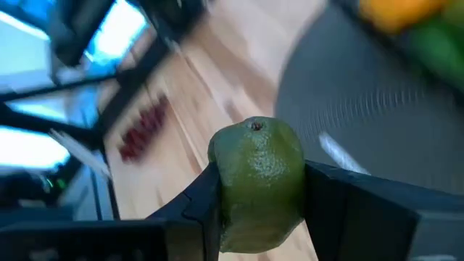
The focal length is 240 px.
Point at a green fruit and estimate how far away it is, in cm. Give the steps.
Position in the image: (255, 151)
Edge pixels: (222, 189), (304, 178)
Size in pixels = sqrt((304 - 222)**2 + (189 - 178)**2) = 83 px
Real size ~ 3.3 cm
Depth = focal length * real size / size in pixels = 240 * 3.3 / 83 = 9.5 cm
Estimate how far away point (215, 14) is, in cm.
45.7
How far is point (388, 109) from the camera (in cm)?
24.5
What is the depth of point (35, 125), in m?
0.486
